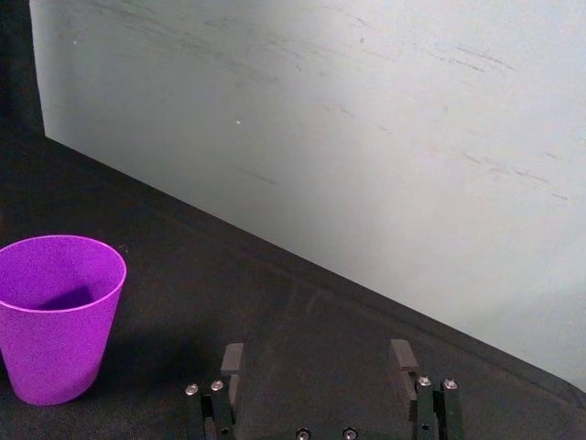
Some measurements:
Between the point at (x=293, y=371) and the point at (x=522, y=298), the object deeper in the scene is the point at (x=522, y=298).
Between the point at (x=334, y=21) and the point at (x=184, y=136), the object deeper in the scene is the point at (x=184, y=136).
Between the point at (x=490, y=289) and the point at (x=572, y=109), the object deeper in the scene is the point at (x=490, y=289).
